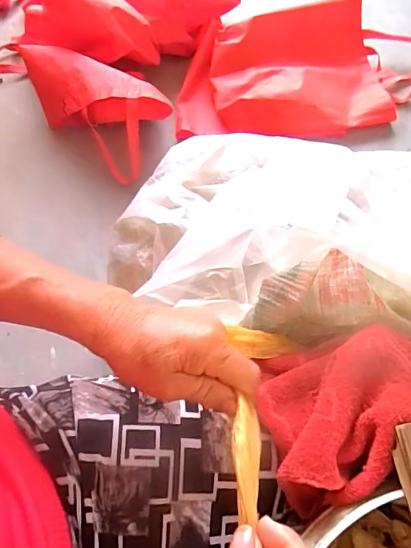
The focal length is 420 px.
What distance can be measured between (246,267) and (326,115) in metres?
0.514

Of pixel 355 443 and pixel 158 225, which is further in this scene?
pixel 158 225

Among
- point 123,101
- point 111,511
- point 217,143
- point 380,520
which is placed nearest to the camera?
point 111,511

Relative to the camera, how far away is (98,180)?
91.7 cm

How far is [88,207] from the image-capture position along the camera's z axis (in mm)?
889

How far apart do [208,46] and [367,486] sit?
1007 millimetres

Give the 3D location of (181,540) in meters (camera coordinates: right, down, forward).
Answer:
(-0.019, 0.215, 0.361)

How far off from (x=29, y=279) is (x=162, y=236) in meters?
0.287

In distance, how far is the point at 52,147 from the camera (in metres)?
0.991

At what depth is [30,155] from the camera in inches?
38.79

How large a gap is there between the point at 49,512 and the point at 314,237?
330mm

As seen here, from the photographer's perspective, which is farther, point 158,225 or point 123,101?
point 123,101

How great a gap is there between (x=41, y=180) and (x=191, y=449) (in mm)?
768

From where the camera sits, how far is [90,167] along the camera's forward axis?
94.3 centimetres

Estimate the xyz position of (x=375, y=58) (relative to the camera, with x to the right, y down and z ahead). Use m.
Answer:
(0.428, -0.543, 1.026)

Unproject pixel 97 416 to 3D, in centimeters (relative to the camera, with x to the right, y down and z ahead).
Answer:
(-9.4, 12.4, 38.4)

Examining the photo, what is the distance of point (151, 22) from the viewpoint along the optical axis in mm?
972

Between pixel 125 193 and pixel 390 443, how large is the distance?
2.264 ft

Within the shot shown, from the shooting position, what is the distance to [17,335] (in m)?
0.752

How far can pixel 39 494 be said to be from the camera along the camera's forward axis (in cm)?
32.1

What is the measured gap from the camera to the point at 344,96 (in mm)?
940

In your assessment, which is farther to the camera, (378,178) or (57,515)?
(378,178)

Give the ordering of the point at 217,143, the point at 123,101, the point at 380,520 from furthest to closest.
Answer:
1. the point at 123,101
2. the point at 217,143
3. the point at 380,520
